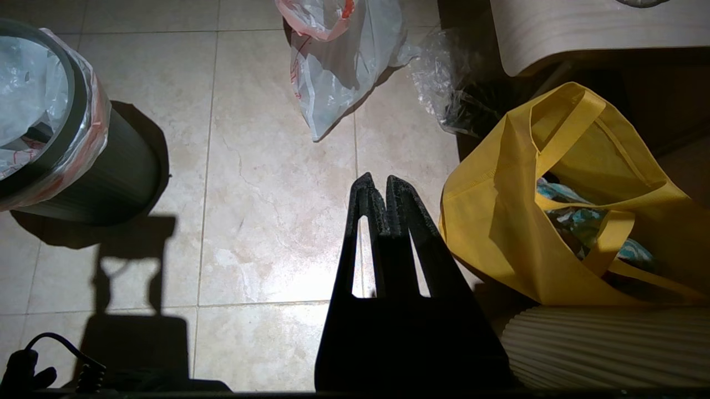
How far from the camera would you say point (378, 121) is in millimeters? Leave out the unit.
761

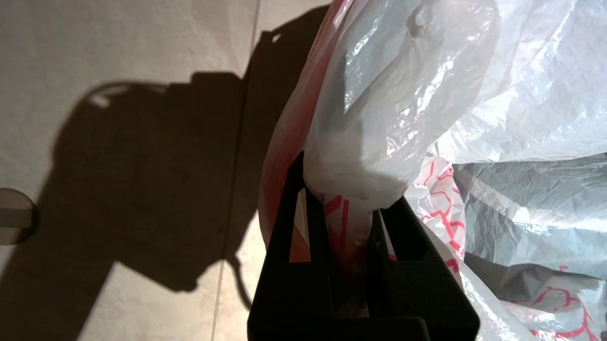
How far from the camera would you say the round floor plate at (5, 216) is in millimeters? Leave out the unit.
342

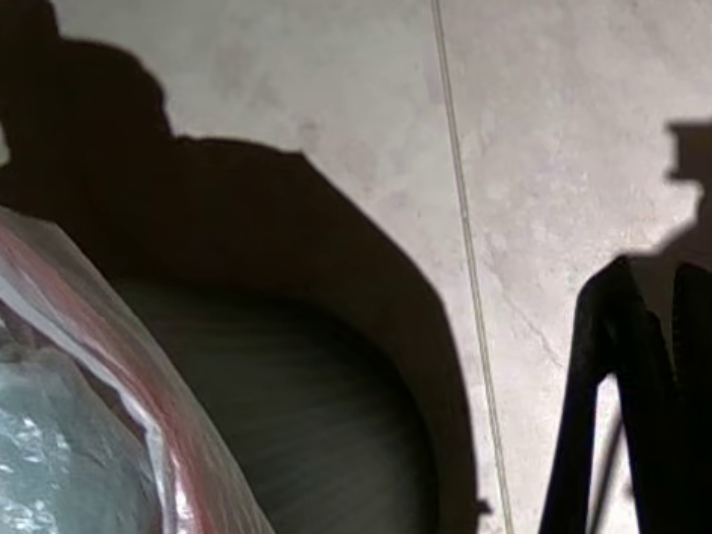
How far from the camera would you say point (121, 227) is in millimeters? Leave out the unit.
539

